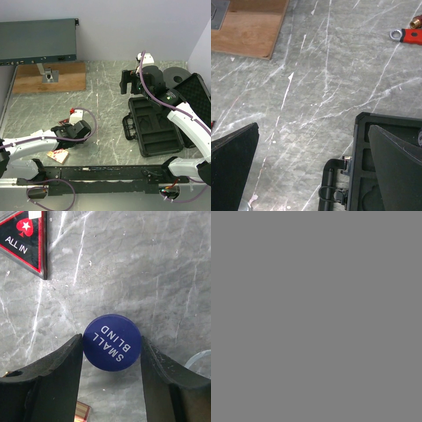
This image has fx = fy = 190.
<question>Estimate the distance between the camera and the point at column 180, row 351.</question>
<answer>Seen from the camera, the point at column 180, row 351 lies at a depth of 6.9 inches.</answer>
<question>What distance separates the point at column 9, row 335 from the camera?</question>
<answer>Relative to the camera, the point at column 9, row 335 sits at a depth of 7.6 inches.</answer>
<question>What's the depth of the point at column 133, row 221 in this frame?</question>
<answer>In this image, the depth of the point at column 133, row 221 is roughly 6.3 inches.</answer>
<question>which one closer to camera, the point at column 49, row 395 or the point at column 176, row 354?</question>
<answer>Depth-wise, of the point at column 49, row 395 and the point at column 176, row 354, the nearer is the point at column 49, row 395.</answer>
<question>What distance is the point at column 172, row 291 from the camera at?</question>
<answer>Relative to the camera, the point at column 172, row 291 sits at a depth of 6.5 inches.</answer>
